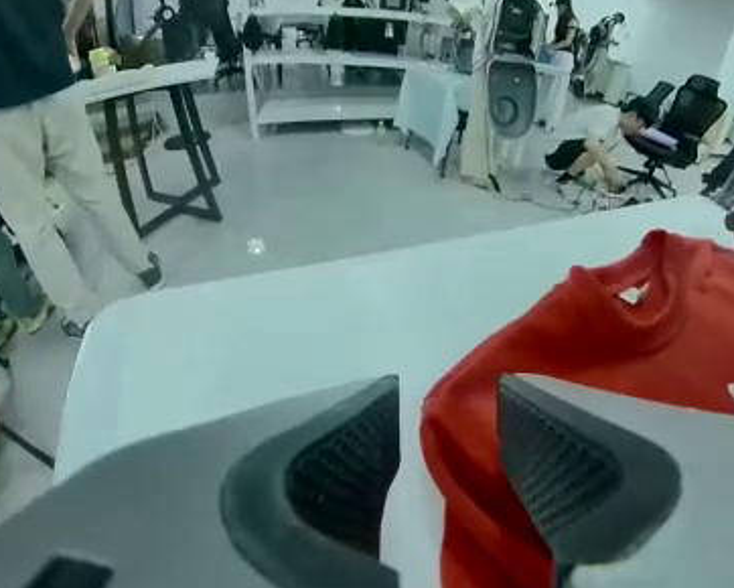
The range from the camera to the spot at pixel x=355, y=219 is 1.62 m.
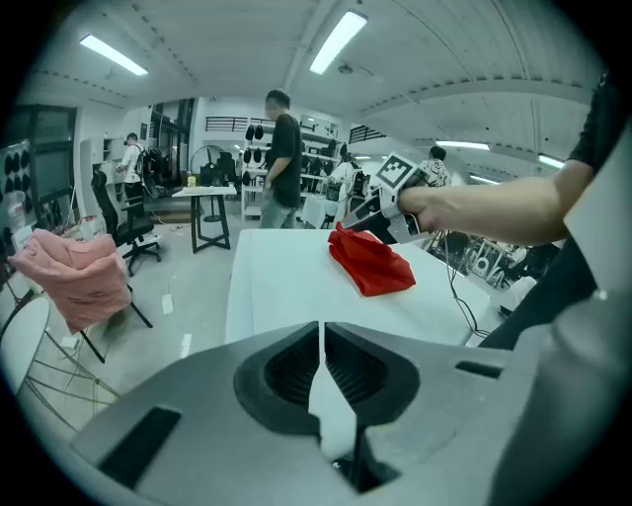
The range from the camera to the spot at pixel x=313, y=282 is 0.34 m.
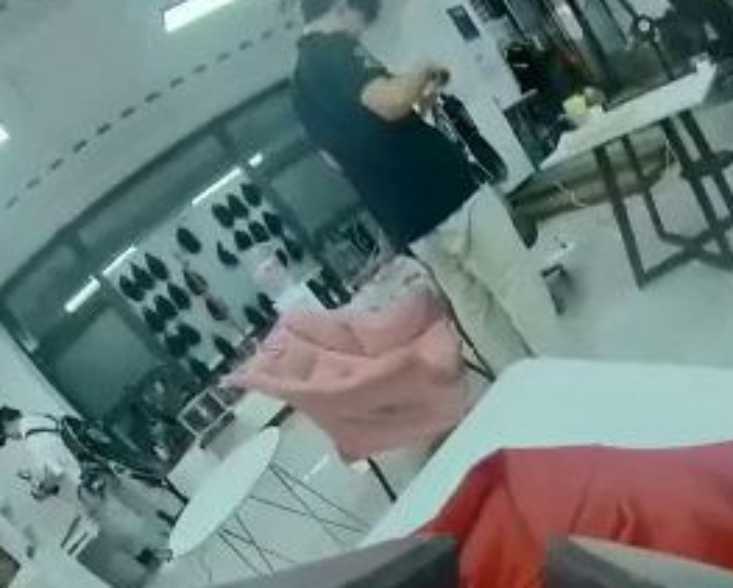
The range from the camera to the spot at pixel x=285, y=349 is 1.83 m.
